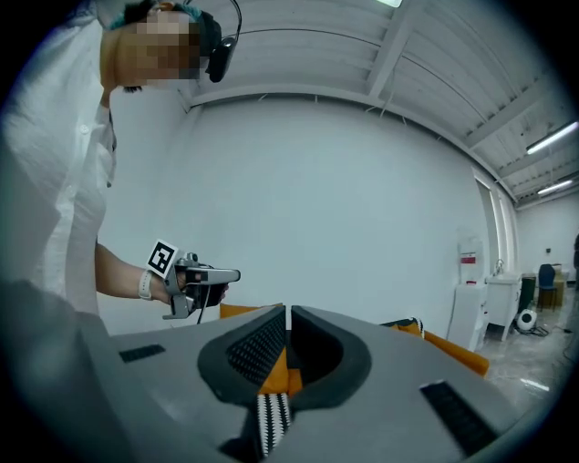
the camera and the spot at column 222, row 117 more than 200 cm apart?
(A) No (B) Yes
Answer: A
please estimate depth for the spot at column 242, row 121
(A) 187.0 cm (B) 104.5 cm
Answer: B
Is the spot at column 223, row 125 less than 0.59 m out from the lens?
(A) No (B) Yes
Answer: A
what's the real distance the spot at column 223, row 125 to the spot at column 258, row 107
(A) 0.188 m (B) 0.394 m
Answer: B
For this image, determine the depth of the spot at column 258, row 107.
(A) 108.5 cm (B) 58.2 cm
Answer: A
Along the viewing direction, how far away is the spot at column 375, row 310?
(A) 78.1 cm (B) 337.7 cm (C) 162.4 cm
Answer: A
